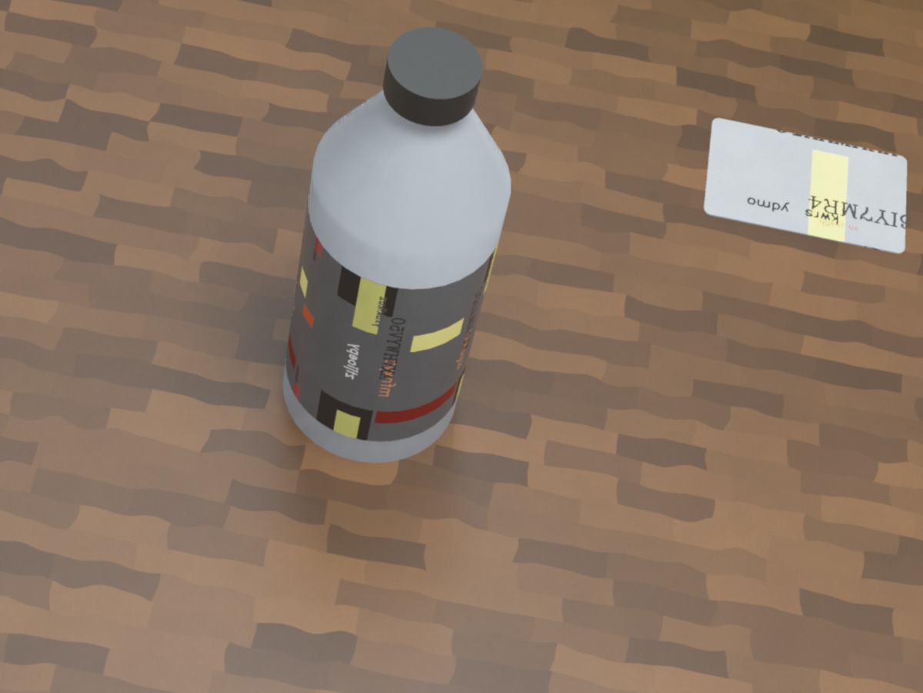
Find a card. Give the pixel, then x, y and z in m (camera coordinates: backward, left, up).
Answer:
(806,185), at (-0.916, -0.146, 0.068)

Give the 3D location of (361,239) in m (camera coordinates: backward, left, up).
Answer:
(-0.704, 0.032, 0.035)

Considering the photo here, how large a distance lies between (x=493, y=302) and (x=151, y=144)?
0.505 feet

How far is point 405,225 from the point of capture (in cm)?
69.8

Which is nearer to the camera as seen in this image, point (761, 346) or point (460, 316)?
point (460, 316)

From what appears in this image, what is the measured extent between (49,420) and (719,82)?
0.334 m

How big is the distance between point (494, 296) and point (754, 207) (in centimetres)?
12.5

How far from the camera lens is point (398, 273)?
0.712 metres

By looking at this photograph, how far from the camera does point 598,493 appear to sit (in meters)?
0.815

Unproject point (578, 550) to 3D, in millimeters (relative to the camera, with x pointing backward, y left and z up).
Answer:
(-799, -43, -75)

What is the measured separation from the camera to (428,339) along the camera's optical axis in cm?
74.6

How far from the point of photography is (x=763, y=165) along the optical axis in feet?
3.016

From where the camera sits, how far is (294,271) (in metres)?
0.853

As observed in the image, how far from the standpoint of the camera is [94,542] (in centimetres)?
77.2

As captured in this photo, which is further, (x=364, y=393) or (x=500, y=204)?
(x=364, y=393)

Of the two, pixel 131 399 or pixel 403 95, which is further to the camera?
pixel 131 399

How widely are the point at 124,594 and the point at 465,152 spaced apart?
0.666 ft

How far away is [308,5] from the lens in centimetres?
93.5
